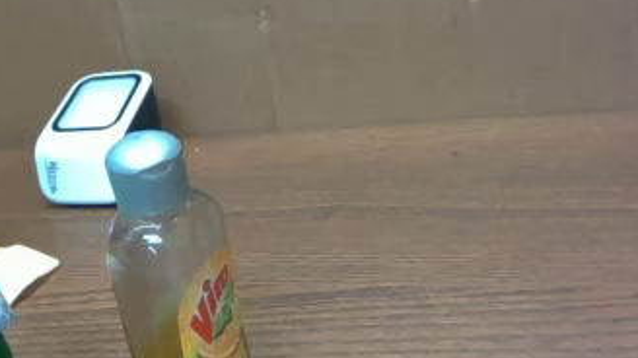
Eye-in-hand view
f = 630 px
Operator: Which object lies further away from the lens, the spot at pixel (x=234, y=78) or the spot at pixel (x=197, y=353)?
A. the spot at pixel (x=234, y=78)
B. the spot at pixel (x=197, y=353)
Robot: A
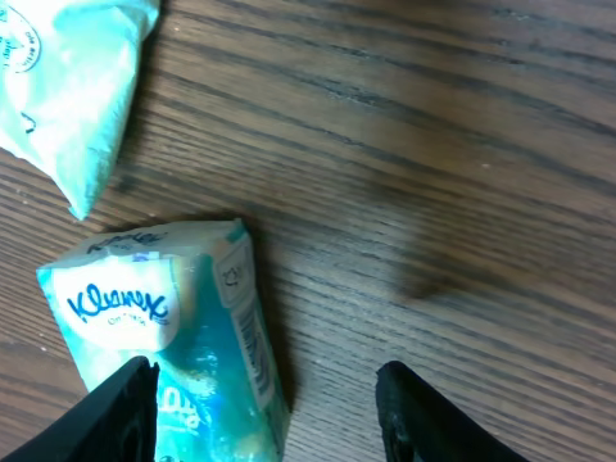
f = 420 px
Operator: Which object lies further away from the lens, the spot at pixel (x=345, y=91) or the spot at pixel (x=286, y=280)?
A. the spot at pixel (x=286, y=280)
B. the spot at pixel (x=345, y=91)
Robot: A
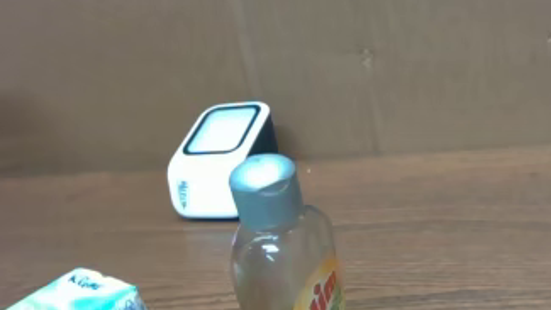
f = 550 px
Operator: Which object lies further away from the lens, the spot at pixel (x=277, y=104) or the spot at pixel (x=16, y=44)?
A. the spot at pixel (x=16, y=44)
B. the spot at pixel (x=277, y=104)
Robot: A
